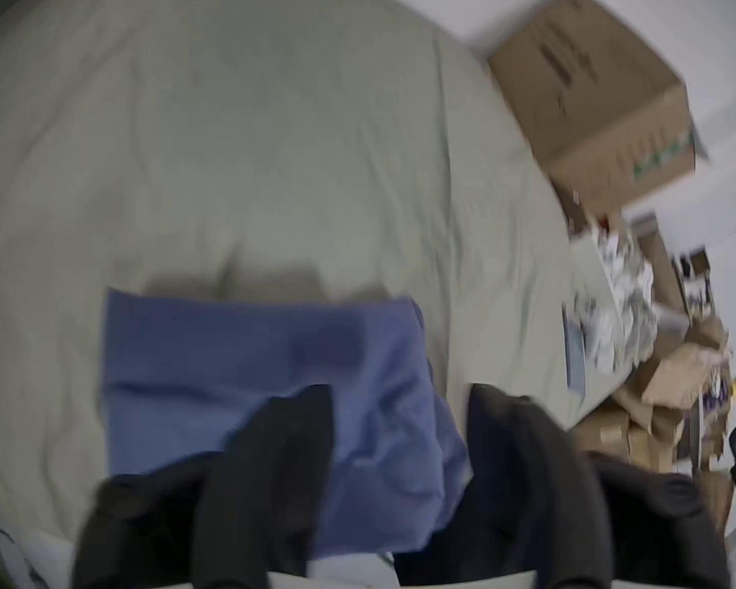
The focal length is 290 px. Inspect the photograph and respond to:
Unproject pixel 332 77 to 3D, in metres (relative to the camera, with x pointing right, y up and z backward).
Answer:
(-0.055, 0.286, -0.310)

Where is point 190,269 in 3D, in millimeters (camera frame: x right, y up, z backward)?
(-131, 15, -188)

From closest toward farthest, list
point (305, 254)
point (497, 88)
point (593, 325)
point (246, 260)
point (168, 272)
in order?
point (168, 272), point (246, 260), point (305, 254), point (593, 325), point (497, 88)

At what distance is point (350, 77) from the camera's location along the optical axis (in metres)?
0.328

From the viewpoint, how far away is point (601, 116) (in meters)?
0.467

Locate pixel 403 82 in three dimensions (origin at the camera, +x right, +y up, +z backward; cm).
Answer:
(5.2, 35.5, -39.5)

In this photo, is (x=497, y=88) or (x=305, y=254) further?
(x=497, y=88)

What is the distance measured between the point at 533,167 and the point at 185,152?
743 mm

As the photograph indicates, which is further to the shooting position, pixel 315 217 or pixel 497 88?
pixel 497 88

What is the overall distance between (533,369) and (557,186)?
2.036 feet

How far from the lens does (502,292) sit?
1.217ft

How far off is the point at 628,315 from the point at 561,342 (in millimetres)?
428

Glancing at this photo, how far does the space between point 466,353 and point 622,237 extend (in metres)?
1.212

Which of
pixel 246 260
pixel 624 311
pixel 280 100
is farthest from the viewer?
pixel 624 311

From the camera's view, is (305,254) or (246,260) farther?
(305,254)

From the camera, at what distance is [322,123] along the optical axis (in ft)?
0.926

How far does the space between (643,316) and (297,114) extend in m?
1.072

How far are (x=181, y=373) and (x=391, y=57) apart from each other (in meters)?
0.559

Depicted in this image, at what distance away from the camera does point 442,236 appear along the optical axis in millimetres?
332

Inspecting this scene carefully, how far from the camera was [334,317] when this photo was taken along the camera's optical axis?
21.0cm

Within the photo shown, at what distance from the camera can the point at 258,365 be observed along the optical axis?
0.183m

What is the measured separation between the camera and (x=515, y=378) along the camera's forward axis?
33.9 cm

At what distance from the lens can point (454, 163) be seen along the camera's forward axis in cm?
39.4
